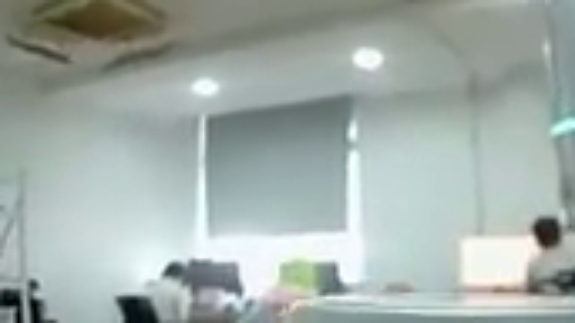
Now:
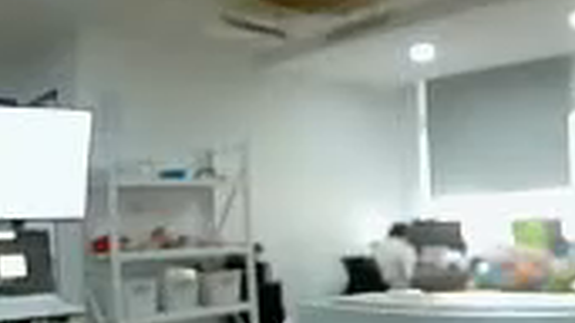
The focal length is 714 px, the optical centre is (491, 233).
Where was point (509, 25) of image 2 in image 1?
[293, 61]
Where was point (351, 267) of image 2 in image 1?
[126, 307]
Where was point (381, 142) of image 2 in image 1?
[159, 179]
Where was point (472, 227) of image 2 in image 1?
[248, 269]
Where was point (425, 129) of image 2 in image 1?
[204, 166]
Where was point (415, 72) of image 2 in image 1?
[197, 106]
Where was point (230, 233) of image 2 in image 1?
[5, 268]
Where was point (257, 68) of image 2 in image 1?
[39, 94]
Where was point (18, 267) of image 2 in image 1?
out of view
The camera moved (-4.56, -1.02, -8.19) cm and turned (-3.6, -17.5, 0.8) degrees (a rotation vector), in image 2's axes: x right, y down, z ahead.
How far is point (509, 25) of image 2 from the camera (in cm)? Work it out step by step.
In image 1: (293, 61)
Lens distortion: too large to triangulate
Estimated depth ≈ 490.2 cm
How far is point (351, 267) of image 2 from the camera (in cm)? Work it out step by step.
In image 1: (126, 307)
Lens distortion: too large to triangulate
Estimated depth ≈ 556.7 cm
